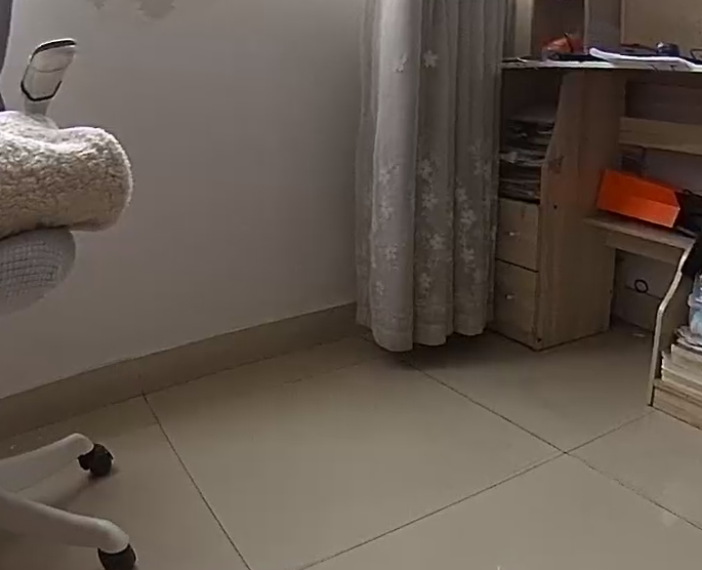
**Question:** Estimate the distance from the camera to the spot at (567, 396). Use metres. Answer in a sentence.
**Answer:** The estimated depth of the spot at (567, 396) from the camera is 1.27m.

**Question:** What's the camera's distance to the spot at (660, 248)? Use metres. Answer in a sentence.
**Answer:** The distance between the camera and the spot at (660, 248) comes out to 1.38m.

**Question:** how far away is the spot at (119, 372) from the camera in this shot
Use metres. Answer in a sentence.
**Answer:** In this image, the depth of the spot at (119, 372) is roughly 1.40m.

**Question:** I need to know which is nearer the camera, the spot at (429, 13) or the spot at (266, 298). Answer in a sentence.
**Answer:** Between the spot at (429, 13) and the spot at (266, 298), the one that comes first in depth is the spot at (429, 13).

